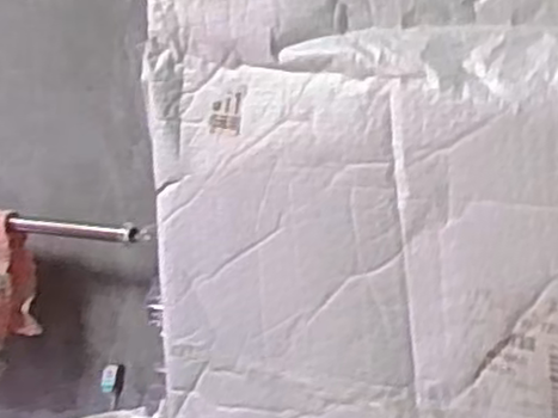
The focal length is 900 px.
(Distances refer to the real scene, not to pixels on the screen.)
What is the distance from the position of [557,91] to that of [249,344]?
0.272 m

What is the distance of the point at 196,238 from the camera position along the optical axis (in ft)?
2.006

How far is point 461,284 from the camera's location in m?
0.494

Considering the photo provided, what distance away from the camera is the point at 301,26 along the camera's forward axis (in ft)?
1.732

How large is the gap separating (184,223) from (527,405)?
251 millimetres

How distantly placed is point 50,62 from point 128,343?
0.276 m

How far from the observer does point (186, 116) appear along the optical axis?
1.971 ft

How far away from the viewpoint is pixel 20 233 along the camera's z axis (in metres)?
0.825

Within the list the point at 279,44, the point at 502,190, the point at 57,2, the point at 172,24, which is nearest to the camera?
the point at 502,190

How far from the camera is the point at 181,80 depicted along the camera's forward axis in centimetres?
60.2

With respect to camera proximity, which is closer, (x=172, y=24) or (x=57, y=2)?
(x=172, y=24)

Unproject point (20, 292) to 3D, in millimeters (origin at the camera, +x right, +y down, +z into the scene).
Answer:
(-244, 79, 848)

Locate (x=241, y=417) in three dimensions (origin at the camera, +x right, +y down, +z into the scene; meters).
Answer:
(-0.025, 0.141, 0.617)

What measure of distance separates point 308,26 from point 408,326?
0.600 feet

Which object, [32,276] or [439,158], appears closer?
[439,158]

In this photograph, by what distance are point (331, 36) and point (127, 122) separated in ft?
1.061

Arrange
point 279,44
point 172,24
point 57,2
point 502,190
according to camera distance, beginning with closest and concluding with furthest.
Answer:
point 502,190, point 279,44, point 172,24, point 57,2

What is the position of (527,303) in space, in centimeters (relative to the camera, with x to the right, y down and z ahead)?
(12.7, 4.9, 47.2)

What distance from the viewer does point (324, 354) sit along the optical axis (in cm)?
56.3

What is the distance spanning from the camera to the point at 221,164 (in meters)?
0.583

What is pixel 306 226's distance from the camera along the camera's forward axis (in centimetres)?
55.0

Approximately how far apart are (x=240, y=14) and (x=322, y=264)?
0.161 m

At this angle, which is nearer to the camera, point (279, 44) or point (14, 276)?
point (279, 44)
